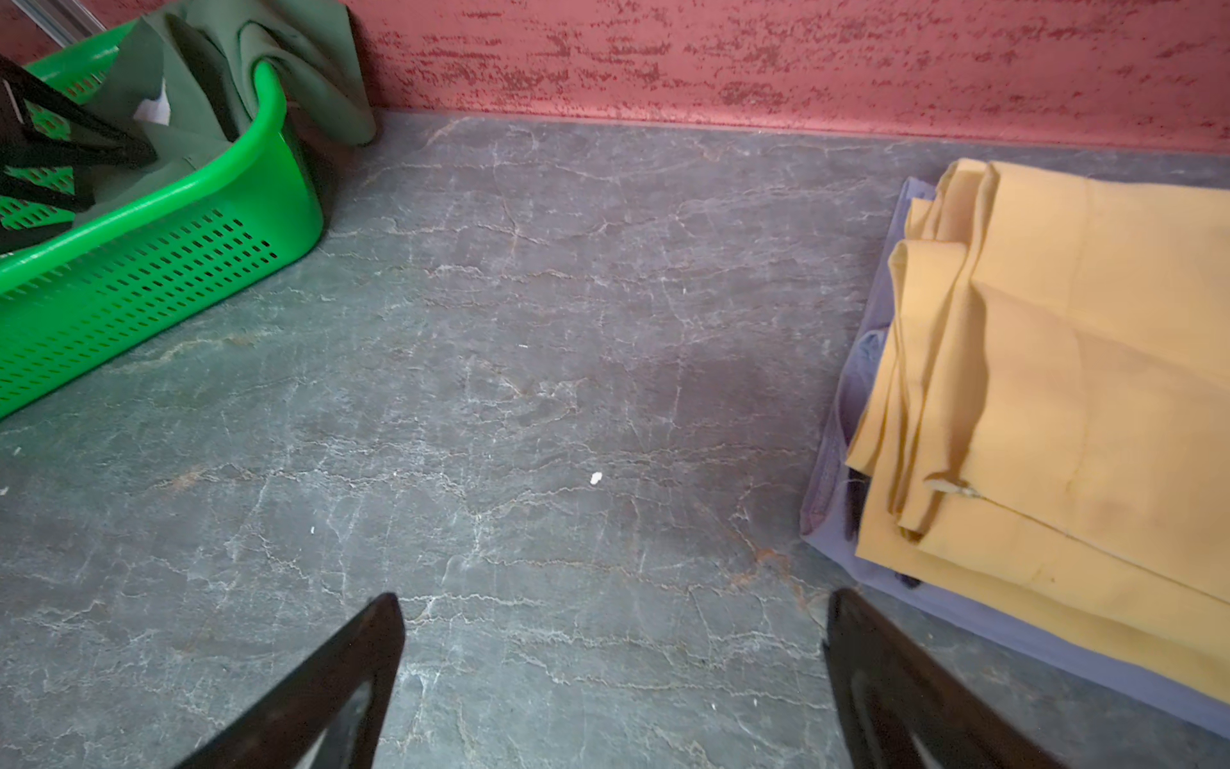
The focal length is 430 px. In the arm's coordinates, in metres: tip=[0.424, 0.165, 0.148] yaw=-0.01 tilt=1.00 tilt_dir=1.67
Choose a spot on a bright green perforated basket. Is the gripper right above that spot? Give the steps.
Bright green perforated basket: pixel (100, 286)
Spot straight below the gripper: (654, 635)
Offset right in the picture ≈ -0.352 m
Offset up in the picture ≈ 0.182 m
Picture right, in the arm's axes = (cos(yaw), sin(yaw)) = (cos(-0.01), sin(-0.01)) = (1.000, -0.010)
Picture up, in the arm's axes = (-sin(yaw), cos(yaw)) = (0.010, 1.000)
Move = offset right × picture right + offset up × picture up = -0.352 × (1.000, -0.010) + 0.182 × (0.010, 1.000) = (-0.350, 0.186) m
New position = tip + move = (0.424, 0.165) + (-0.350, 0.186) = (0.074, 0.351) m
Length of the move = √((-0.350)² + 0.186²) = 0.396 m
Lined up (within 0.02 m)? 0.396 ≥ 0.02, so no
